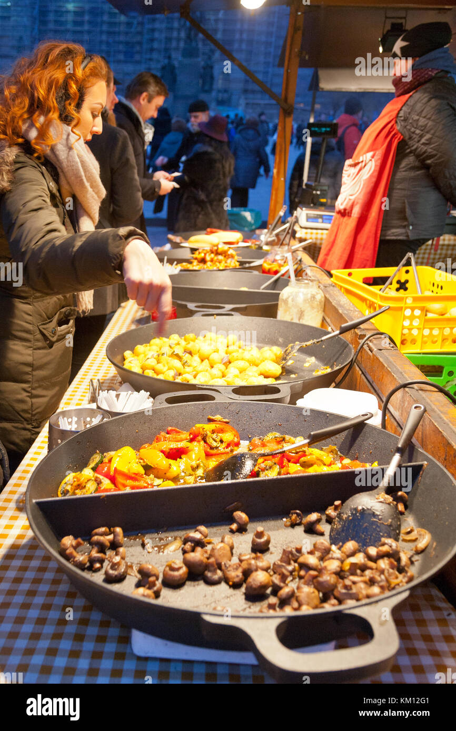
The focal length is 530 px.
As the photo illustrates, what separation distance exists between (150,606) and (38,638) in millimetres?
308

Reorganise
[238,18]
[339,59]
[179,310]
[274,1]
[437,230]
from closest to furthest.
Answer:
[179,310] → [437,230] → [274,1] → [339,59] → [238,18]

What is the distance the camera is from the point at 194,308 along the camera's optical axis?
255 cm

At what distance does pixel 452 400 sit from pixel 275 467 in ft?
1.68

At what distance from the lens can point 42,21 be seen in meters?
7.34

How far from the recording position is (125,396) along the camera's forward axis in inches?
62.9

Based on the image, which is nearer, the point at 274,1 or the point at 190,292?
the point at 190,292

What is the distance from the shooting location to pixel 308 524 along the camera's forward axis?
112cm

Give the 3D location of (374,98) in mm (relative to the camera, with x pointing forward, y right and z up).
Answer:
(10195, 2812, 5153)

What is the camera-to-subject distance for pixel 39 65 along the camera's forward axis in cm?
188

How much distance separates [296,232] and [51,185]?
3.34 meters

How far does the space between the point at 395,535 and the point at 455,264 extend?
4.73 m

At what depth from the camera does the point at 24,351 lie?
85.9 inches

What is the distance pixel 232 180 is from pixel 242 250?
19.1 feet

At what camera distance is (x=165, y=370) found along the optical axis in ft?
6.08

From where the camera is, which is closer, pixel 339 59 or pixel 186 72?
pixel 339 59

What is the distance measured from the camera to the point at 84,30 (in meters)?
7.46

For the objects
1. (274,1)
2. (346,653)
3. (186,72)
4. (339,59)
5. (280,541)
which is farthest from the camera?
(186,72)

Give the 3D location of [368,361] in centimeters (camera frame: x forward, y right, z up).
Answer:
(187, 49, 1)

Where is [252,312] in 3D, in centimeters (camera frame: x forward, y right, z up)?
(263, 12, 27)

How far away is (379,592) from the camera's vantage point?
0.89 meters

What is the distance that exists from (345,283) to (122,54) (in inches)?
337
